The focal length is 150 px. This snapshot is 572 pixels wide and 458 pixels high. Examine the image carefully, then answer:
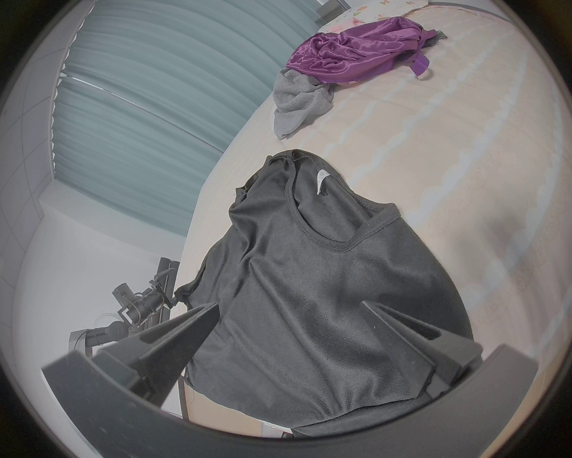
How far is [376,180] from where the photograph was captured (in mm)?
143

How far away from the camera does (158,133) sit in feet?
3.54

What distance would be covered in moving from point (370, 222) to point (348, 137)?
141 millimetres

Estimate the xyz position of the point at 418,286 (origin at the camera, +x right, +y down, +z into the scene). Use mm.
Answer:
(95, 41, 84)

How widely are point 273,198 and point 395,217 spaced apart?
0.590 ft

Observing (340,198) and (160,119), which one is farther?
(160,119)

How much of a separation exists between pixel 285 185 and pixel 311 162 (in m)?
0.06

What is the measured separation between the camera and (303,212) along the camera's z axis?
196 millimetres

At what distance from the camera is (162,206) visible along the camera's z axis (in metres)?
1.72

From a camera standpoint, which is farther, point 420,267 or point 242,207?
point 242,207

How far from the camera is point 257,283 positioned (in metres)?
0.21

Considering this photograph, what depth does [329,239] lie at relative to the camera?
154mm

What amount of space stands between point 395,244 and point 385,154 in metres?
0.10

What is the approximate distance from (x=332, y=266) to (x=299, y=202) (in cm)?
10.3

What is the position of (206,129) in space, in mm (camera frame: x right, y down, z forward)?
(-764, -958, 1236)

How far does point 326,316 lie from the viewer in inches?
4.95

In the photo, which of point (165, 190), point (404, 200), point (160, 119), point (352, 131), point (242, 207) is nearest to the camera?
point (404, 200)

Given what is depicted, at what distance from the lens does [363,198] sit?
0.468ft

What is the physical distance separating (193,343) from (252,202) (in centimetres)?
22.5

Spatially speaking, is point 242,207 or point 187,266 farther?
point 187,266

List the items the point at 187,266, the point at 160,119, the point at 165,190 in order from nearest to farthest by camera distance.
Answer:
1. the point at 187,266
2. the point at 160,119
3. the point at 165,190

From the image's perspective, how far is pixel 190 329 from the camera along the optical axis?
6.0 centimetres

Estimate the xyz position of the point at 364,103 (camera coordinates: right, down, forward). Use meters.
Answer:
(0.127, -0.199, 0.187)
